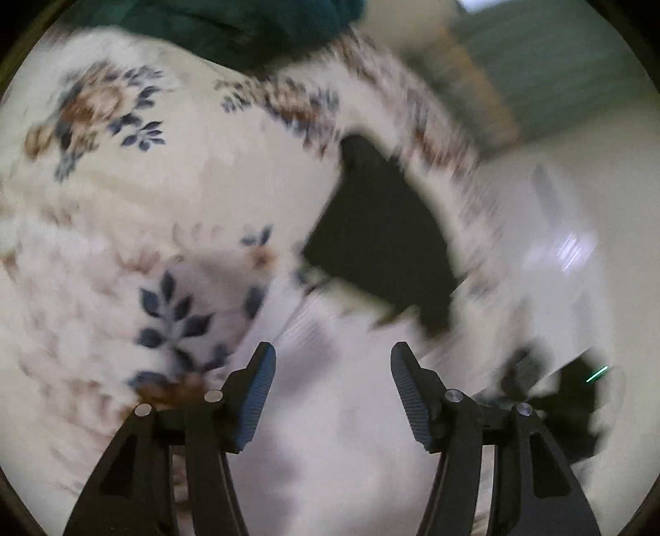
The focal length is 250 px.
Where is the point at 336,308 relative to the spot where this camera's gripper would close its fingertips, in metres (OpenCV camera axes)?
(0.004, -0.001, 0.171)

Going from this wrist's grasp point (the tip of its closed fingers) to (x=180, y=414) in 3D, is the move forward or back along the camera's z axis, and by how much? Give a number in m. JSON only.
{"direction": "back", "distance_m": 0.062}

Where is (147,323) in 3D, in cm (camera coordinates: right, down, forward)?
(-15.8, 3.7, 17.2)

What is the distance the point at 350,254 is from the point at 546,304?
0.88m

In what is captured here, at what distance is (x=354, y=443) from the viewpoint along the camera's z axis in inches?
10.21

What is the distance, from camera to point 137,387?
150 millimetres

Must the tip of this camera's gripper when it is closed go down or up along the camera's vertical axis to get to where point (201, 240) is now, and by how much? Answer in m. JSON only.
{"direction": "up", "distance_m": 0.073}

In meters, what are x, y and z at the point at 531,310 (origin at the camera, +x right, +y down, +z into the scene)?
(0.744, 0.116, 0.740)

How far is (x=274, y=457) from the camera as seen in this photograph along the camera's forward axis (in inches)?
7.86

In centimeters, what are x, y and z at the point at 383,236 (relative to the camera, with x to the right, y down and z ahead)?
(7.2, -6.2, 35.9)

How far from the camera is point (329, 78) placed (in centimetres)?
41.6

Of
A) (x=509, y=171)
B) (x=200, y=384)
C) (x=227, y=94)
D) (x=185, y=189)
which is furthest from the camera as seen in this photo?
(x=509, y=171)

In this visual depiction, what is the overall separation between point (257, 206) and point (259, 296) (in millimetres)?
102

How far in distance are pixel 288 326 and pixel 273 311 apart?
2.2cm

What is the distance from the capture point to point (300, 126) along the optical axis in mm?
339

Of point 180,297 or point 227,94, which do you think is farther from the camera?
point 227,94

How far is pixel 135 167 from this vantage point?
0.18m

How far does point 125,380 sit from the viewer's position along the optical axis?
14.5cm

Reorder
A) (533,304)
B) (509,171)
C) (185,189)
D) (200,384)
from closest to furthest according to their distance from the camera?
(200,384) → (185,189) → (533,304) → (509,171)

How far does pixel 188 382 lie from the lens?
18.0 cm

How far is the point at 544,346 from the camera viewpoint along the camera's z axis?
0.65 m

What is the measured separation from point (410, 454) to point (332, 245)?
333 mm

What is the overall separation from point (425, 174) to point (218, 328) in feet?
1.78

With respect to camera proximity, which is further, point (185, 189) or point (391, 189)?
point (391, 189)

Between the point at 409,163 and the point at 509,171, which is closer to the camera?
the point at 409,163

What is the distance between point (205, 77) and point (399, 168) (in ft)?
1.29

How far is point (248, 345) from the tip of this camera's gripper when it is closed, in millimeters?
128
